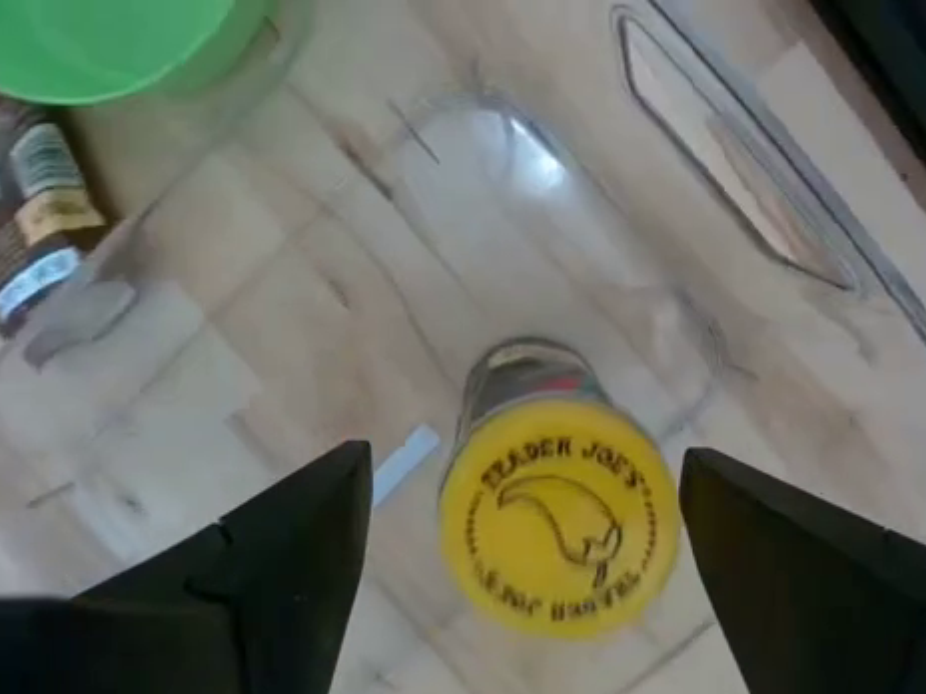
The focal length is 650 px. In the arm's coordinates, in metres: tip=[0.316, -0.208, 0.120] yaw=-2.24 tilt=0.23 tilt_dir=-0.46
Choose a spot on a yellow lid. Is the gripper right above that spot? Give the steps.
Yellow lid: pixel (559, 517)
Spot straight below the gripper: (528, 448)
Offset right in the image ~ 0.006 m
Offset up in the image ~ -0.013 m
Image right, in the arm's axes = (cos(yaw), sin(yaw)) = (cos(-2.24), sin(-2.24)) = (-0.620, -0.784)
Image up, in the arm's axes = (-sin(yaw), cos(yaw)) = (0.784, -0.620)
Move = offset right * image right + offset up * image up = 0.006 * (-0.620, -0.784) + (-0.013) * (0.784, -0.620) = (-0.014, 0.003) m
Goal = tip + move = (0.316, -0.208) + (-0.014, 0.003) = (0.302, -0.205) m
Distance to move = sqrt((-0.014)**2 + 0.003**2) = 0.014 m
Lined up (within 0.02 m)? 0.014 < 0.02, so yes
